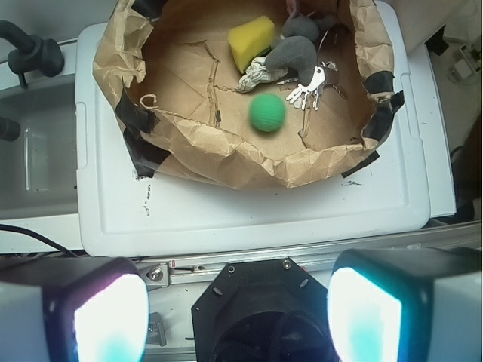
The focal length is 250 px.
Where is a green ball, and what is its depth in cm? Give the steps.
Pixel: (267, 107)
Endpoints: (267, 93), (267, 131)
Span in the image = 131 − 93 = 38 px
Physical span ≈ 4.0 cm
Depth = focal length × physical span ÷ span in the image = 250 × 4.0 ÷ 38 = 26.3 cm
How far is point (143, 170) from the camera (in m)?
0.291
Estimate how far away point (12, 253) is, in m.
0.295
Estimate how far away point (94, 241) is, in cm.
28.8
